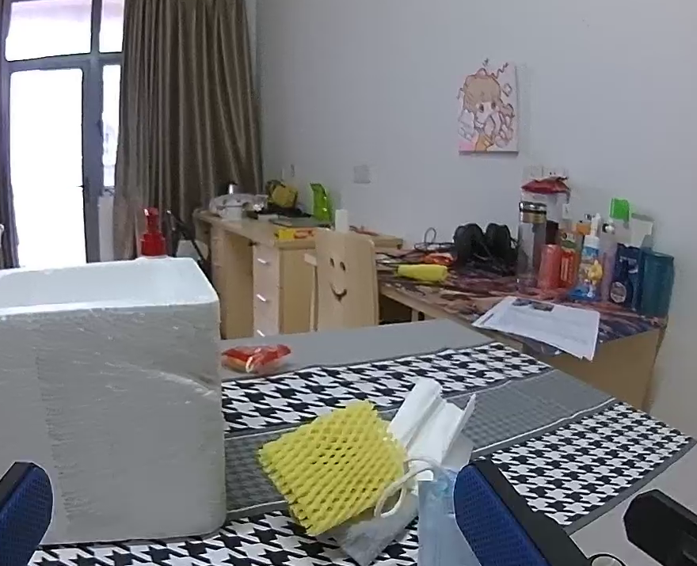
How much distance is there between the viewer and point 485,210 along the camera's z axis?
5.341 ft

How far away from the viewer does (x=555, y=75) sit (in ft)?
4.177

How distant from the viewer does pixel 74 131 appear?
10.724ft

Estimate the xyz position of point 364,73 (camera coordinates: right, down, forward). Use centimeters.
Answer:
(11.5, -103.4, 226.4)

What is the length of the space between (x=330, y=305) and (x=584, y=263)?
0.703m

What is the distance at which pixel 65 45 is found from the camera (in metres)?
3.097

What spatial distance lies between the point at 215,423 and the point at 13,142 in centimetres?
390.0

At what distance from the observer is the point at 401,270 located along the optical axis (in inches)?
47.69

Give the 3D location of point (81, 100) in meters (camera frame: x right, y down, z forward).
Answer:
(-2.022, -1.501, 3.250)

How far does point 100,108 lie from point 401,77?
101.78 inches

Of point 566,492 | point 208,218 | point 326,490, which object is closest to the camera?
point 326,490

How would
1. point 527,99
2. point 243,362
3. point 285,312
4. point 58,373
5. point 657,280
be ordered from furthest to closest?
point 285,312
point 527,99
point 657,280
point 243,362
point 58,373

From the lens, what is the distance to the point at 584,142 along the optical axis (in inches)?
48.18

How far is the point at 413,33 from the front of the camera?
1868 mm

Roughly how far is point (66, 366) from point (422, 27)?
197.8 centimetres

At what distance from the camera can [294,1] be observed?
2911 mm

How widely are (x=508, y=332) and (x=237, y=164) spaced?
3.298 m

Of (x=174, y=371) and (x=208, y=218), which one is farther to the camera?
(x=208, y=218)

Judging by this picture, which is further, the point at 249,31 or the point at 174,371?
the point at 249,31

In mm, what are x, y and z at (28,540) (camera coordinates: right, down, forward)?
(-64, 53, 74)

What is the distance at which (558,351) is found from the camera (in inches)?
29.04

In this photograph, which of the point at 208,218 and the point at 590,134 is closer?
the point at 590,134

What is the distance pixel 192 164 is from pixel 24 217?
141.5cm
